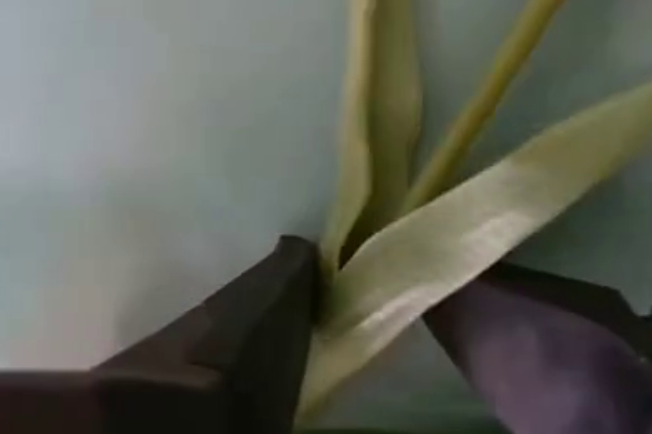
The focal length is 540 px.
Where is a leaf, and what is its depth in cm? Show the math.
Location: (383, 92)
Endpoints: (345, 82), (419, 89)
Size in the image = sqrt((419 - 345)**2 + (89 - 82)**2) = 74 px
True size ~ 1.3 cm
Depth = focal length * true size / size in the image = 540 * 1.3 / 74 = 9.5 cm
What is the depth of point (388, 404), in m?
0.111
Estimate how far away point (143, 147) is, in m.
0.105
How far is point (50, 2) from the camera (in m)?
0.100
